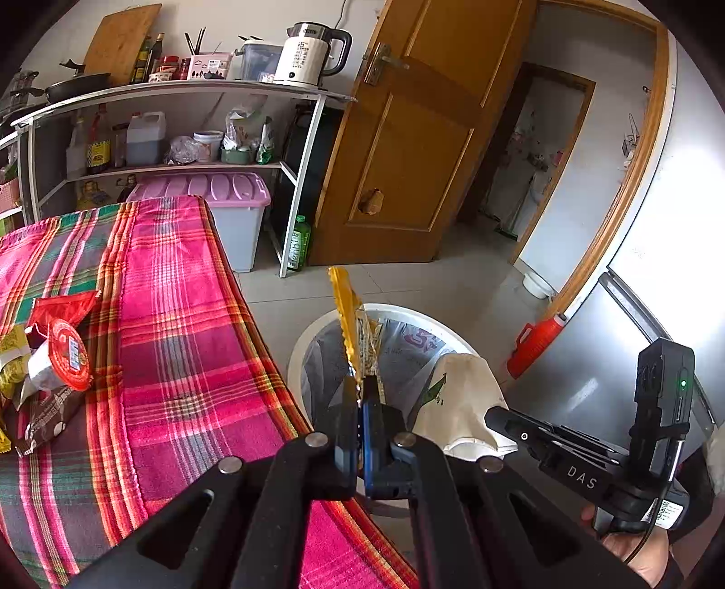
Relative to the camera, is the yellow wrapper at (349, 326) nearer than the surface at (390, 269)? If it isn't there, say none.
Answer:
yes
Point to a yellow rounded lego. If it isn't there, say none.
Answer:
none
